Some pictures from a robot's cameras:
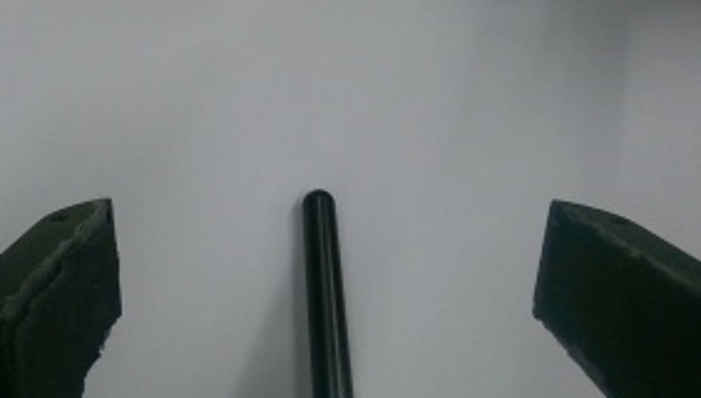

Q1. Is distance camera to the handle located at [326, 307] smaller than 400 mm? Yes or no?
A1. yes

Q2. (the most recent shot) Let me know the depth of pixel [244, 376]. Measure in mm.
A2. 163 mm

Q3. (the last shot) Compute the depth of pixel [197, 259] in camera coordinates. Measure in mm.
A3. 178 mm

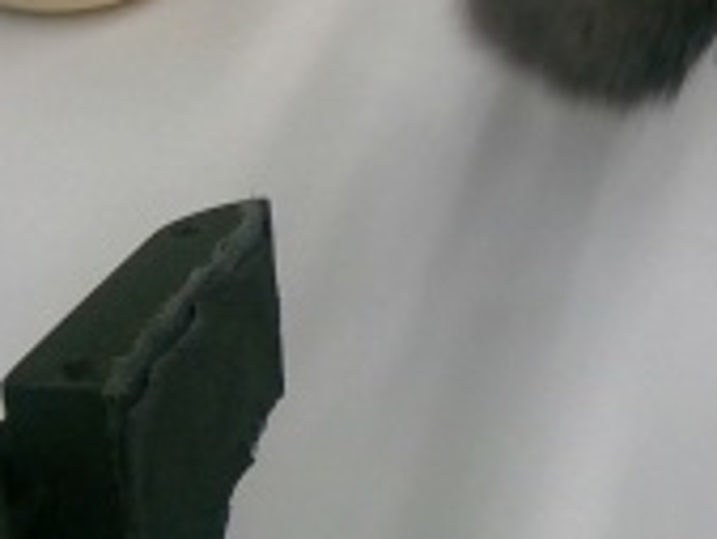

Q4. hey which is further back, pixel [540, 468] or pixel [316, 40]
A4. pixel [316, 40]

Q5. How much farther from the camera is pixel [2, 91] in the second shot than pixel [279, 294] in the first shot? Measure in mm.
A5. 126 mm

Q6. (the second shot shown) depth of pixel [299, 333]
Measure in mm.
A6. 254 mm

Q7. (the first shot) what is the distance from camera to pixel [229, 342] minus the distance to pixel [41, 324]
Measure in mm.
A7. 101 mm

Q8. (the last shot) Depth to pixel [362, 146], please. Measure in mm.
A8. 287 mm

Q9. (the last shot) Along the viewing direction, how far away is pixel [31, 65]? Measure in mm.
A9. 310 mm

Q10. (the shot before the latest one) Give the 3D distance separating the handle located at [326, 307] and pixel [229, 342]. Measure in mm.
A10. 32 mm

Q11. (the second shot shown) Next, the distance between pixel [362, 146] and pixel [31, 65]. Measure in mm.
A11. 110 mm

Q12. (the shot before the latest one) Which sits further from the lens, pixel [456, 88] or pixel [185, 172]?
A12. pixel [456, 88]

